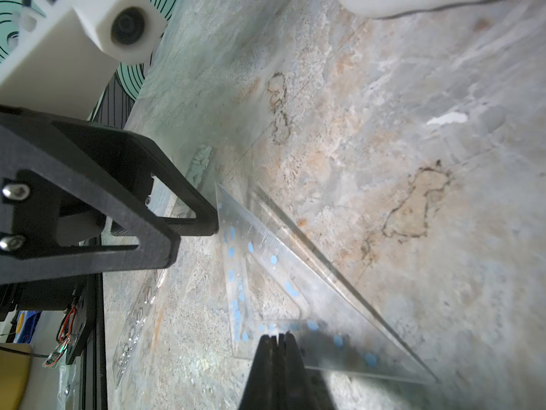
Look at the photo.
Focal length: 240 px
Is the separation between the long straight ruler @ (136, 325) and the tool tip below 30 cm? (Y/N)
Y
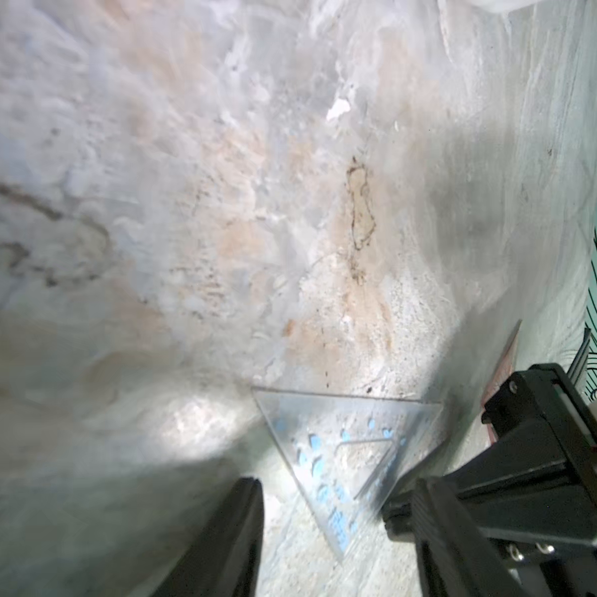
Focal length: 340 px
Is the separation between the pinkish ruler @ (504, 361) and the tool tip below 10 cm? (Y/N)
N
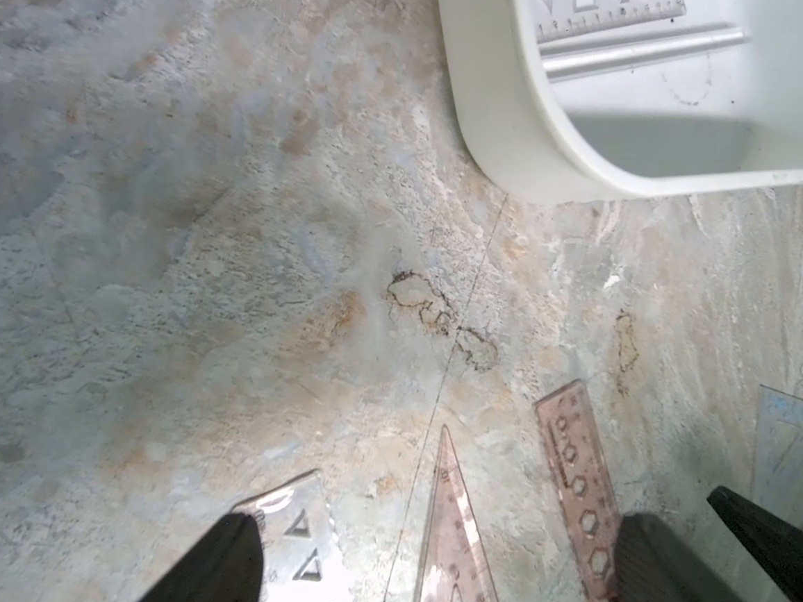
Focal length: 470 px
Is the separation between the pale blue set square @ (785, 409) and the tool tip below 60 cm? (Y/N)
Y
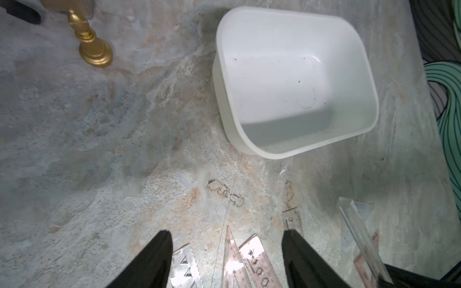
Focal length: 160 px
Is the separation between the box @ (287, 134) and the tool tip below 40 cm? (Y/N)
Y
